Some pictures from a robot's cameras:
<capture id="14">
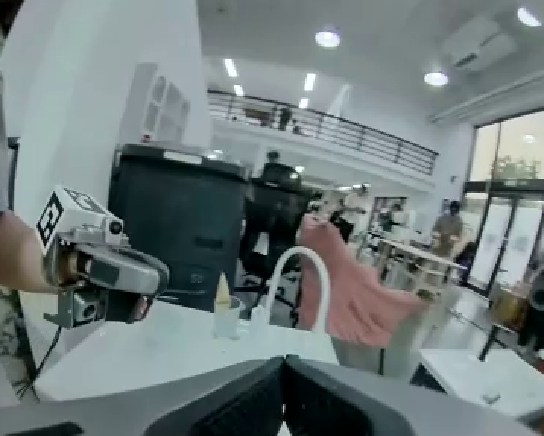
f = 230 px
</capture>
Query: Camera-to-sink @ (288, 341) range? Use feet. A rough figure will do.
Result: Approximately 2 ft.
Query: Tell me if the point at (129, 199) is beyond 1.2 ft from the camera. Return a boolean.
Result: True
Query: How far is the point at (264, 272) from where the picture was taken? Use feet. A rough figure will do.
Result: That's 5 ft.
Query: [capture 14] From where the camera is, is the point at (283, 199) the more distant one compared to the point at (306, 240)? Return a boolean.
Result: True
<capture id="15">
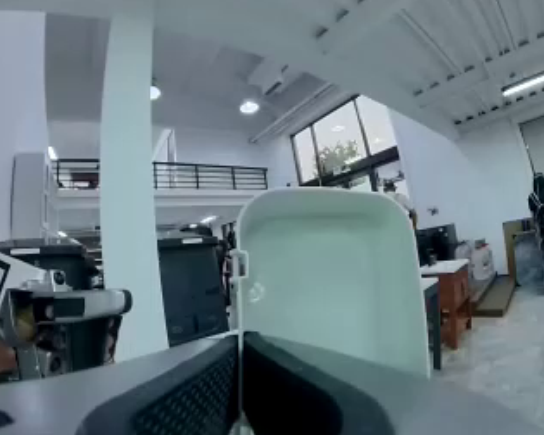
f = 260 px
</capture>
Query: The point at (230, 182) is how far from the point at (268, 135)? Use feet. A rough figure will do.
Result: Approximately 7 ft.
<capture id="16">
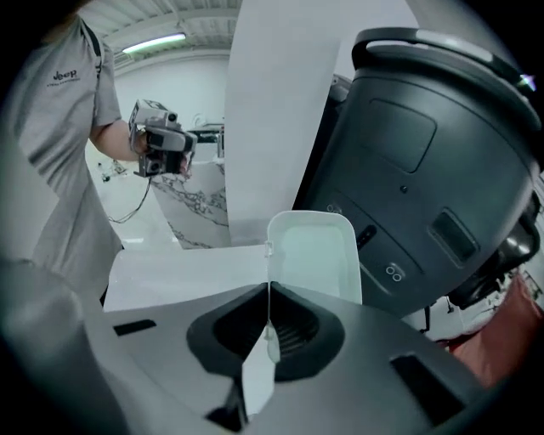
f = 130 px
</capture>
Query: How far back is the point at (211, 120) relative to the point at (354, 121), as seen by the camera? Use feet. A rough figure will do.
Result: Just about 7 ft.
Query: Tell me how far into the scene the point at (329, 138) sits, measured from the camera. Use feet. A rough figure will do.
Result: The camera is 1 ft from the point at (329, 138).
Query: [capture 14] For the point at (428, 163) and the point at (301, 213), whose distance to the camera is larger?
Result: The point at (428, 163) is farther.
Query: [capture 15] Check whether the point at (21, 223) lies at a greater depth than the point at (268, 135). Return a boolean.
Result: False
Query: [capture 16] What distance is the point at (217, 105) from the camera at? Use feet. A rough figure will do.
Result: Around 7 ft.
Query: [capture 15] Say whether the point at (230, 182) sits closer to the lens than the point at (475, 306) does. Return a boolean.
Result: False
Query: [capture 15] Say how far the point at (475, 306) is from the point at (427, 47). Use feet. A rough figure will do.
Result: 10 ft or so.
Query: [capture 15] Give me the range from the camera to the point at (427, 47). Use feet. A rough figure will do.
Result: The camera is 7 ft from the point at (427, 47).
